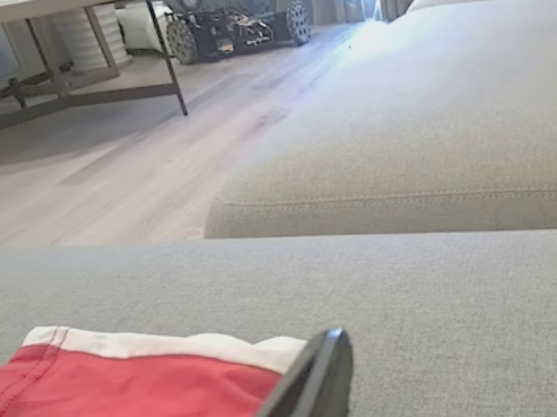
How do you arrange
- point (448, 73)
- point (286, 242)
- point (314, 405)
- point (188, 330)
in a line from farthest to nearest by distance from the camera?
point (448, 73) → point (286, 242) → point (188, 330) → point (314, 405)

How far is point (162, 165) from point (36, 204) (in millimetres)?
345

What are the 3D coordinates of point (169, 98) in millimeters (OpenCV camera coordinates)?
(-415, -437, 2938)

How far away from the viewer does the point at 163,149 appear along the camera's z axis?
89.33 inches

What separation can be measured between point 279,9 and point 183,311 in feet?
11.068

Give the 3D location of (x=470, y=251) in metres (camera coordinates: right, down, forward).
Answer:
(0.133, 0.029, 0.447)

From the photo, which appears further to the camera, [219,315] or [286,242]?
[286,242]

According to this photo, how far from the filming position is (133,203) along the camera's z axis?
1876 millimetres

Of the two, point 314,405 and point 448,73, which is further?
point 448,73

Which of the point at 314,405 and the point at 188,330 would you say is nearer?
the point at 314,405

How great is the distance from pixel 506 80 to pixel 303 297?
0.583 metres

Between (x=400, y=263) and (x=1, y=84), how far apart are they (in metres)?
2.911

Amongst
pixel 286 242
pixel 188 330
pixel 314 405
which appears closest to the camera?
pixel 314 405

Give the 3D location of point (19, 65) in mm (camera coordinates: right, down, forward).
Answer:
(-1044, -583, 3217)

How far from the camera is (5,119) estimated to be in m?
2.884

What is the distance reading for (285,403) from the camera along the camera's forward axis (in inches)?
3.74

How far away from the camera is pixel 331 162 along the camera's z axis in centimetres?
75.2

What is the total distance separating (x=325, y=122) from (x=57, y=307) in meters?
0.446

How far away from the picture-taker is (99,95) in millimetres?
2826

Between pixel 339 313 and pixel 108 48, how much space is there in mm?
3403

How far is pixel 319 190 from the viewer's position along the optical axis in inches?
28.52

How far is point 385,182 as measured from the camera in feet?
2.287

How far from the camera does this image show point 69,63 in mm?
3589
